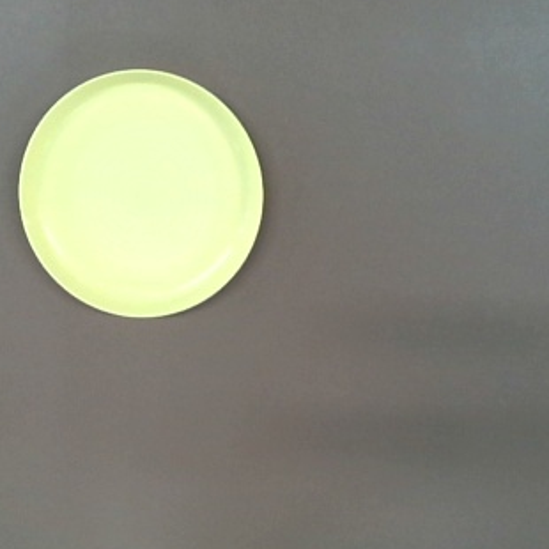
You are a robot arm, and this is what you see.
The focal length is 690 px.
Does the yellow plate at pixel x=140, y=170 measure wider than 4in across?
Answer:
yep
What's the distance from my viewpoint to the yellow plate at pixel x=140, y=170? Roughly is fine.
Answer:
53cm
